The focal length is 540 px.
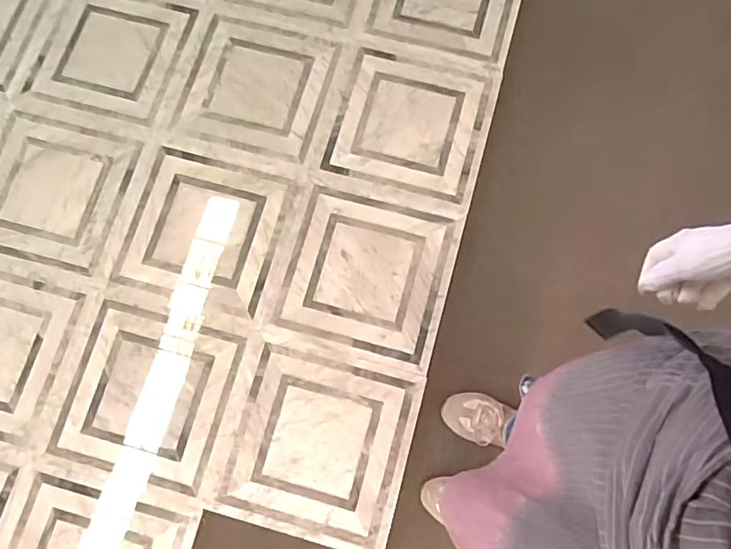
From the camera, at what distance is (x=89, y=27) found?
4.767ft

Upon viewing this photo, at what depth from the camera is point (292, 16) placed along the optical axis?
1.41 meters

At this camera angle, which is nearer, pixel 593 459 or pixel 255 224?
pixel 593 459

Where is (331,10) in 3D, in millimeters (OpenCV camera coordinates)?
(-88, -675, 1386)

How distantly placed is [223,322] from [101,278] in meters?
0.31

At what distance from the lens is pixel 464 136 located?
51.42 inches

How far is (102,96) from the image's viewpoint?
1393 millimetres

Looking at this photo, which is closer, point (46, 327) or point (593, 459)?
point (593, 459)

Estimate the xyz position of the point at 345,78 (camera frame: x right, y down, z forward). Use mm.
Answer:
(-49, -481, 1327)

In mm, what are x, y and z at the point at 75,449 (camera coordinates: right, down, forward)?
(-648, 390, 1209)

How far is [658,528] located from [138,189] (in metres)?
1.30

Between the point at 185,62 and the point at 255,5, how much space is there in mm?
242

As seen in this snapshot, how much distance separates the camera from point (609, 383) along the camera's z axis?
0.51 m

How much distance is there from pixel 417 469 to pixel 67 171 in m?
1.11

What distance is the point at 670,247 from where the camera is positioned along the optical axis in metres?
0.57

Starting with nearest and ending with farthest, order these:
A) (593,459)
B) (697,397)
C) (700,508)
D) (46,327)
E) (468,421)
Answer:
1. (700,508)
2. (697,397)
3. (593,459)
4. (468,421)
5. (46,327)

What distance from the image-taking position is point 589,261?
1.29 meters

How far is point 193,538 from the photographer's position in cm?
116.2

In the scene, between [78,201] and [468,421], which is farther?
[78,201]

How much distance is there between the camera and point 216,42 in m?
1.40

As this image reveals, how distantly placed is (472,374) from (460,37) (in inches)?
32.34

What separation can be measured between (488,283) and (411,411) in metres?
0.35

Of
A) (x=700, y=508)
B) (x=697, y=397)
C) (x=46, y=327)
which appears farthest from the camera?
(x=46, y=327)
